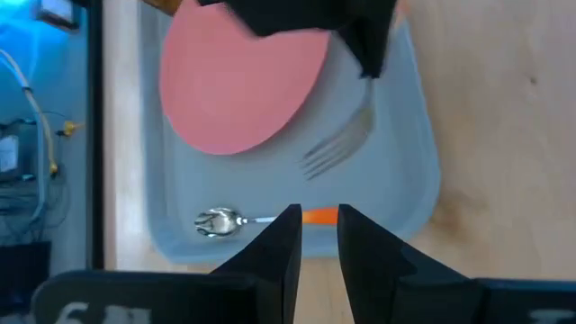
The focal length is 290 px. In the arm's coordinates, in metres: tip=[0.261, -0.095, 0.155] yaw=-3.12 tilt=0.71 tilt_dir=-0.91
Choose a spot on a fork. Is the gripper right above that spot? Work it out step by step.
Fork: pixel (337, 148)
Spot straight below the gripper: (390, 219)
Offset right in the image ~ -0.045 m
Offset up in the image ~ 0.069 m
Image right, in the arm's axes = (cos(yaw), sin(yaw)) = (cos(-3.12), sin(-3.12)) = (-1.000, -0.022)
Image up, in the arm's axes = (-sin(yaw), cos(yaw)) = (0.022, -1.000)
Move = offset right * image right + offset up * image up = -0.045 * (-1.000, -0.022) + 0.069 * (0.022, -1.000) = (0.047, -0.068) m
Goal = tip + move = (0.261, -0.095) + (0.047, -0.068) = (0.308, -0.163) m
Length of the move = sqrt(0.047**2 + (-0.068)**2) = 0.083 m
Lined up (within 0.02 m)? 0.083 >= 0.02, so no
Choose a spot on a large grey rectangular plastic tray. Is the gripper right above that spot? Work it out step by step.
Large grey rectangular plastic tray: pixel (253, 181)
Spot straight below the gripper: (390, 219)
Offset right in the image ~ -0.147 m
Offset up in the image ~ 0.044 m
Image right, in the arm's axes = (cos(yaw), sin(yaw)) = (cos(-3.12), sin(-3.12)) = (-1.000, -0.022)
Image up, in the arm's axes = (-sin(yaw), cos(yaw)) = (0.022, -1.000)
Move = offset right * image right + offset up * image up = -0.147 * (-1.000, -0.022) + 0.044 * (0.022, -1.000) = (0.148, -0.041) m
Goal = tip + move = (0.261, -0.095) + (0.148, -0.041) = (0.409, -0.136) m
Length of the move = sqrt(0.148**2 + (-0.041)**2) = 0.154 m
Lined up (within 0.02 m)? 0.154 >= 0.02, so no
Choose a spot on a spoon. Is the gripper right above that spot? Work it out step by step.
Spoon: pixel (219, 221)
Spot straight below the gripper: (390, 219)
Offset right in the image ~ -0.192 m
Offset up in the image ~ -0.001 m
Image right, in the arm's axes = (cos(yaw), sin(yaw)) = (cos(-3.12), sin(-3.12)) = (-1.000, -0.022)
Image up, in the arm's axes = (-sin(yaw), cos(yaw)) = (0.022, -1.000)
Move = offset right * image right + offset up * image up = -0.192 * (-1.000, -0.022) + (-0.001) * (0.022, -1.000) = (0.192, 0.005) m
Goal = tip + move = (0.261, -0.095) + (0.192, 0.005) = (0.453, -0.090) m
Length of the move = sqrt(0.192**2 + 0.005**2) = 0.192 m
Lined up (within 0.02 m)? 0.192 >= 0.02, so no
